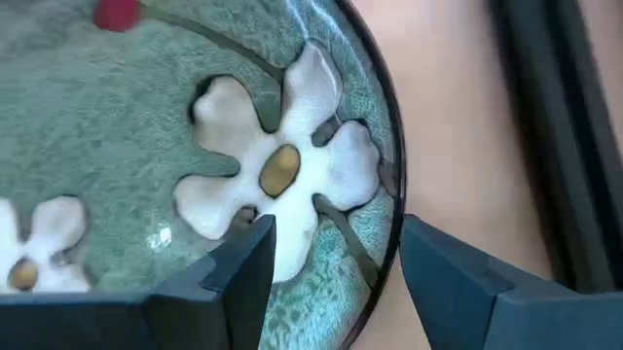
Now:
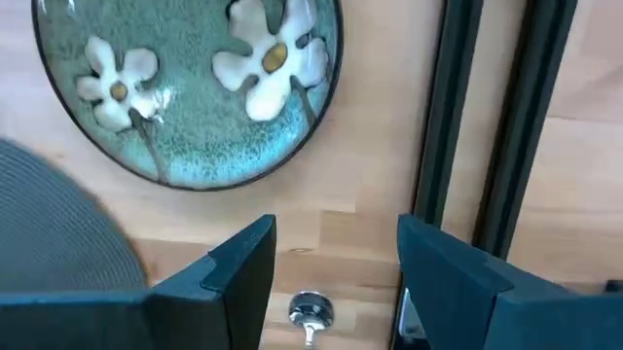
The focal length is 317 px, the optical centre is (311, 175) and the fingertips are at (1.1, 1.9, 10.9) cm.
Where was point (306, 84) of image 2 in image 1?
[344, 204]
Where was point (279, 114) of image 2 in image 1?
[304, 266]
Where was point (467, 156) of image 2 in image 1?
out of view
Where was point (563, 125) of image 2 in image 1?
out of view
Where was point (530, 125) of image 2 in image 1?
out of view
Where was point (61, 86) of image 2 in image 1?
out of view
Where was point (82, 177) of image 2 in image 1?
out of view
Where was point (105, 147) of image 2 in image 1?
out of view
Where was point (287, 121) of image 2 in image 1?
[322, 277]
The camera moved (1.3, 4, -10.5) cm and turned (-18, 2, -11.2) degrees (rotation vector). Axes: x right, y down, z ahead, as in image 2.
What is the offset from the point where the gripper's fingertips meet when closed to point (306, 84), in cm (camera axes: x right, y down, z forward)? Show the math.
Same point in image 1: (344, 204)
Lens distortion: small
Without the rotation = (344, 204) rotated by (18, -2, 11.2) degrees = (337, 109)
Shift in x = 337 − 306 = 31 px
Pixels from centre = 337 − 311 = 26 px
Depth = (focal length × move right − pixels from centre × move ahead) / shift = (317 × 1.3 − 26 × (-10.5)) / 31 = (412.1 − (-273)) / 31 = 685.1 / 31 = 22.1 cm
Right of the camera = (x − centre x) × depth / focal length = (306 − 311) × 22.1 / 317 = -0.3 cm
Down from the camera = (y − centre y) × depth / focal length = (84 − 175) × 22.1 / 317 = -6.3 cm
Offset = (right, down, depth) − fingertips = (-0.3, -6.3, 22.1) − (1.1, 1.9, 10.9) = (-1.4, -8.2, 11.2) cm
Is that point where the fingertips would close? no
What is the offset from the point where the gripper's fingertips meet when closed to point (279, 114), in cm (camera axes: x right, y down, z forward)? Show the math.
Same point in image 1: (304, 266)
Lens distortion: small
Without the rotation = (304, 266) rotated by (18, -2, 11.2) degrees = (286, 161)
Shift in y = 161 − 114 = 47 px
Pixels from centre = 161 − 175 = -14 px
Depth = (focal length × move down − pixels from centre × move ahead) / shift = (317 × 4 − (-14) × (-10.5)) / 47 = (1268 − 147) / 47 = 1121 / 47 = 23.9 cm
Right of the camera = (x − centre x) × depth / focal length = (279 − 311) × 23.9 / 317 = -2.4 cm
Down from the camera = (y − centre y) × depth / focal length = (114 − 175) × 23.9 / 317 = -4.6 cm
Offset = (right, down, depth) − fingertips = (-2.4, -4.6, 23.9) − (1.1, 1.9, 10.9) = (-3.5, -6.5, 13.0) cm
Is that point where the fingertips would close? no
